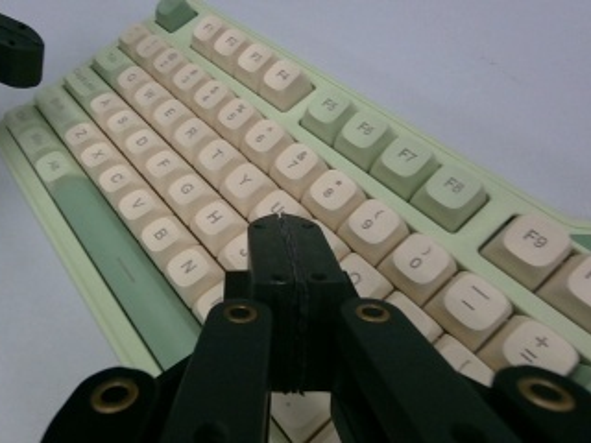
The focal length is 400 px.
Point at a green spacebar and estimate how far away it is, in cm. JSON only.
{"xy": [165, 323], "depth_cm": 13.5}
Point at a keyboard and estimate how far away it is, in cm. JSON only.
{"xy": [192, 135], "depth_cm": 17.9}
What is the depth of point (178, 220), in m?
0.162
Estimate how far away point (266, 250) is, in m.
0.090
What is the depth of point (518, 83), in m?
0.190
